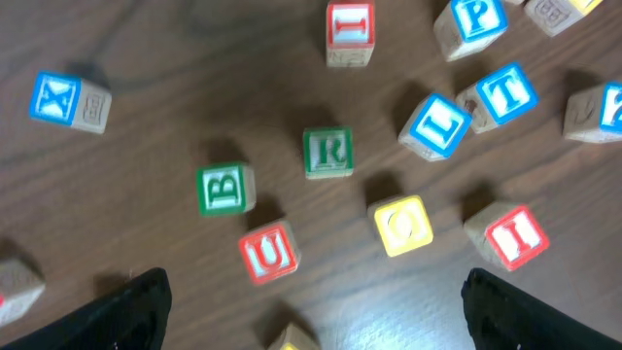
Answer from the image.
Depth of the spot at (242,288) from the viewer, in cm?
about 22.4 cm
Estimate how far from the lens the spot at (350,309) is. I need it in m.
about 0.223 m
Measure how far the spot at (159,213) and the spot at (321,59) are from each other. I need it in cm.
about 16.1 cm
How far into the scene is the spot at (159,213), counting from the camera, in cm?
about 22.7 cm
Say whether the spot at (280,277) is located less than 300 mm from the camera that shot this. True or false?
true
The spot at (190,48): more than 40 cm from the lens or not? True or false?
false
